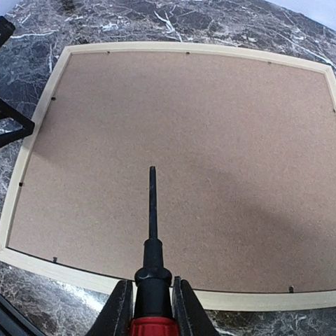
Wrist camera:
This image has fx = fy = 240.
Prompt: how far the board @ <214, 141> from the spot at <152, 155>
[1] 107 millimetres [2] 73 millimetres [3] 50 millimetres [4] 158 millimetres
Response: [2] 73 millimetres

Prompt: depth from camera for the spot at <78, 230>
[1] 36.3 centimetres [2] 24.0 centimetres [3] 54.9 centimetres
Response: [2] 24.0 centimetres

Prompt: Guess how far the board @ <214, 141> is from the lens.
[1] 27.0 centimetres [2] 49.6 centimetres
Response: [1] 27.0 centimetres

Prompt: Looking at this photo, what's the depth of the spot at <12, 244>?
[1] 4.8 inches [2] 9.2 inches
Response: [2] 9.2 inches

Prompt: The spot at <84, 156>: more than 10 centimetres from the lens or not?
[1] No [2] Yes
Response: [2] Yes

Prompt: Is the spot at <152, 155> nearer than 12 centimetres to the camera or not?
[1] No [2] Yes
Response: [1] No

